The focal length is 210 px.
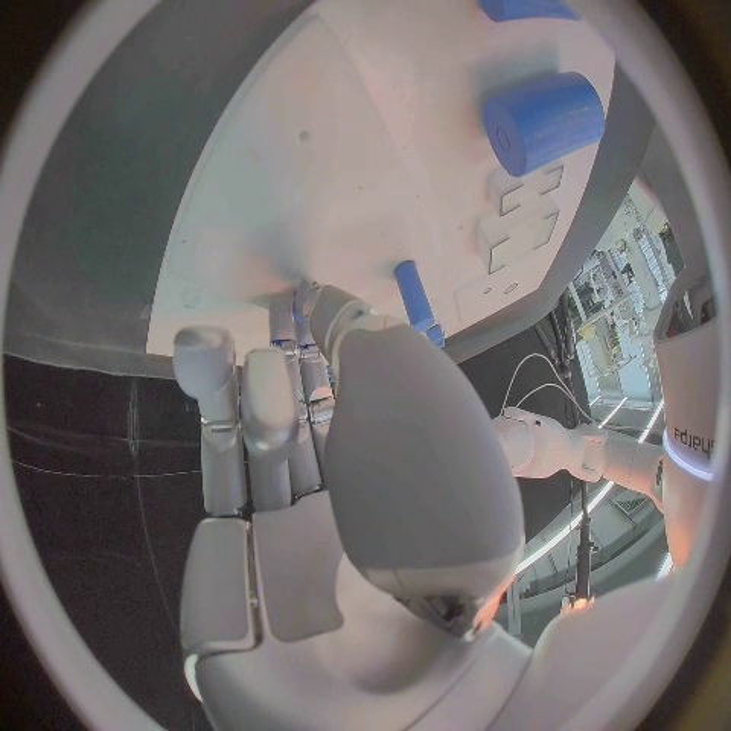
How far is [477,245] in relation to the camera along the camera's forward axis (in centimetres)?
14.9

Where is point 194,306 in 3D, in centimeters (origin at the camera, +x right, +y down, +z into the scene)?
(-12.4, -3.5, 12.3)

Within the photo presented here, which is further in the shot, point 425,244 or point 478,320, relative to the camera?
point 478,320

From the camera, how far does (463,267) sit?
17.2 cm

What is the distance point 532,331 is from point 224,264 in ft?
2.88

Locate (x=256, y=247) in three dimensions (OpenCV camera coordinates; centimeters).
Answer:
(-5.4, -4.9, 9.4)

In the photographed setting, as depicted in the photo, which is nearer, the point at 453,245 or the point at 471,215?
the point at 471,215

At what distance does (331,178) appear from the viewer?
78 mm

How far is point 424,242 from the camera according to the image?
13.4 cm

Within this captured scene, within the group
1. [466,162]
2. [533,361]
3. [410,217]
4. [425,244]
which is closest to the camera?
[466,162]

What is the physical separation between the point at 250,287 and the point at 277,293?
1.9 centimetres

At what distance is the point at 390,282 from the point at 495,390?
0.70 metres

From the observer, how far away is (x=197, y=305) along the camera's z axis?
0.404 ft

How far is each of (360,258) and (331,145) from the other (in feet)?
0.22

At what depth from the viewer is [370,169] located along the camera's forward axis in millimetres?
79

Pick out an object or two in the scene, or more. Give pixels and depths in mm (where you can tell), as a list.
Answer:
- blue peg [414,297]: 128 mm
- thick cylinder [544,124]

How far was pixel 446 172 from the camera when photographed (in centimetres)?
8.8

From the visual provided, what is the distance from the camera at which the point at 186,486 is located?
0.49 metres
